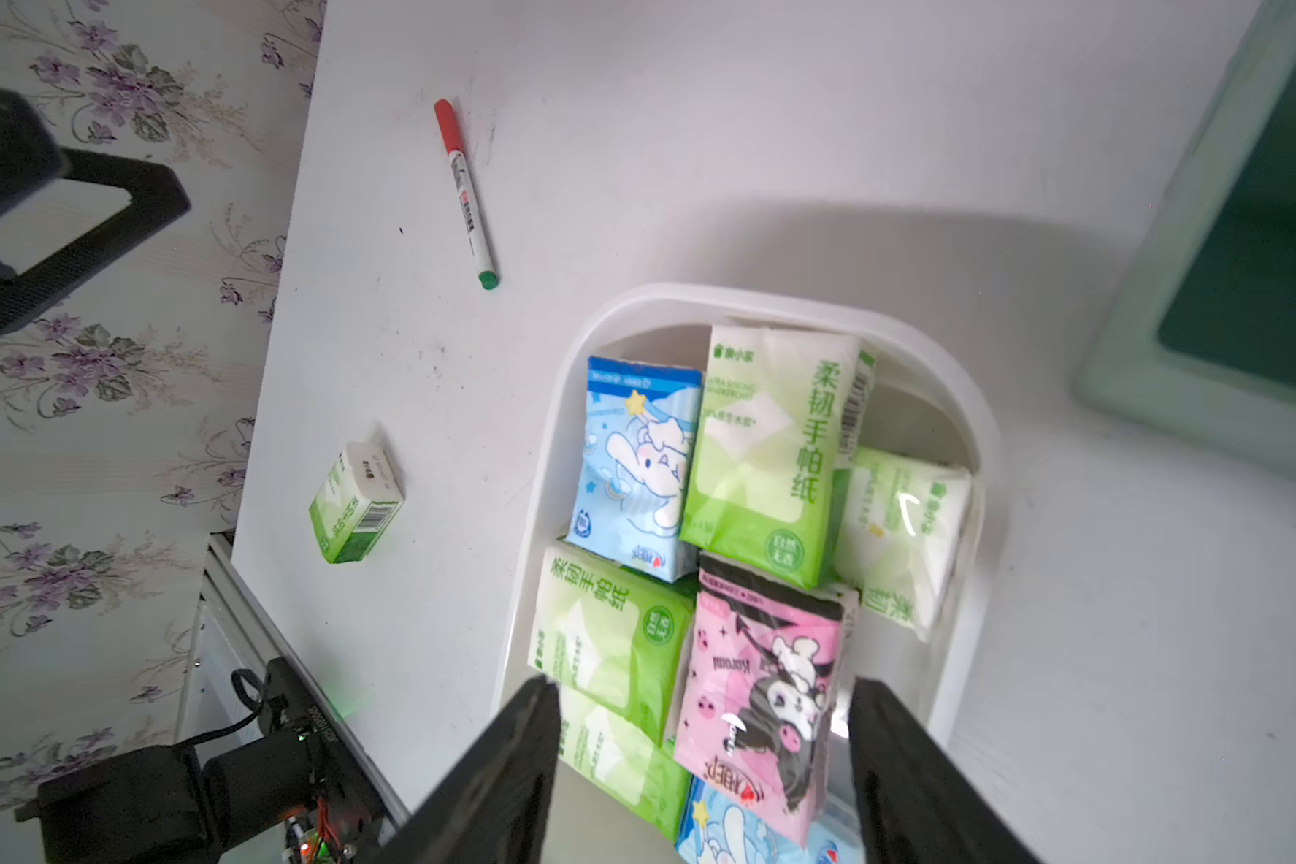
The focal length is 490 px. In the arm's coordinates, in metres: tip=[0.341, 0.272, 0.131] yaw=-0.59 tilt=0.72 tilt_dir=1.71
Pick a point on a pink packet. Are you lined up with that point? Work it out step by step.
Pink packet: at (763, 675)
Where the gripper would land, going straight down: (796, 617)
Offset right in the picture ~ -0.011 m
Offset up in the picture ~ -0.018 m
Picture right, in the arm's axes = (cos(yaw), sin(yaw)) = (cos(-0.59), sin(-0.59)) = (0.831, -0.556)
Picture up, in the arm's axes = (-sin(yaw), cos(yaw)) = (0.556, 0.831)
Move = offset right * picture right + offset up * picture up = -0.011 * (0.831, -0.556) + (-0.018) * (0.556, 0.831) = (-0.019, -0.009) m
Target = tip + move = (0.341, 0.272) + (-0.019, -0.009) = (0.322, 0.263) m
Distance to move = sqrt((-0.019)**2 + (-0.009)**2) = 0.021 m
Lined up (within 0.02 m)? 0.021 >= 0.02, so no
